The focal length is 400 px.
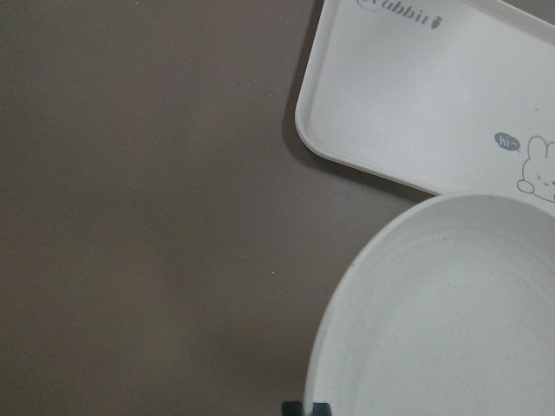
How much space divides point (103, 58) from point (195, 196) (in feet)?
0.406

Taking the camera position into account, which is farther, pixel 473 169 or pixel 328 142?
pixel 473 169

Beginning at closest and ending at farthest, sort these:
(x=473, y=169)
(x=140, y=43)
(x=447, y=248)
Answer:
(x=447, y=248) < (x=140, y=43) < (x=473, y=169)

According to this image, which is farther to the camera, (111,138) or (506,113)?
(506,113)

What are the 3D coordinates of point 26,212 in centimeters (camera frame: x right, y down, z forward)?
(-16.5, 0.2, 26.3)

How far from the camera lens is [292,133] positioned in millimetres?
320

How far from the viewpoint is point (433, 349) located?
0.186m

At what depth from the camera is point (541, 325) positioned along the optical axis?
201mm

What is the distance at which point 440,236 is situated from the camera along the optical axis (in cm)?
18.8

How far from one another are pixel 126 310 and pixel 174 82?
169mm

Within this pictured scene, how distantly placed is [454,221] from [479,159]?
0.200 metres

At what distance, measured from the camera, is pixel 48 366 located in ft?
0.812

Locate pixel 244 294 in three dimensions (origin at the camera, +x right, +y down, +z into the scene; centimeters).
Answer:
(-2.4, 5.9, 28.5)

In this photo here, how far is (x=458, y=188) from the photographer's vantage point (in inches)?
13.58

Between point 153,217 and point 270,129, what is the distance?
0.368 ft

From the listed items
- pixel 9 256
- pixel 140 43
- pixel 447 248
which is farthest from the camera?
pixel 140 43

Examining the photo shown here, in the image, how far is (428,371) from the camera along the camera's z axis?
0.184m

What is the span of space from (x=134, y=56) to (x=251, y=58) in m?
0.089

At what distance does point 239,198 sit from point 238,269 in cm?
5.3

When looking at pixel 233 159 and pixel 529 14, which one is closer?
pixel 233 159

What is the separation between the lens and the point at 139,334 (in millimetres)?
263

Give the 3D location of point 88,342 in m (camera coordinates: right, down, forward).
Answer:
(-0.120, 0.084, 0.255)

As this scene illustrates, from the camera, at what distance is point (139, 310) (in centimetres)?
26.6
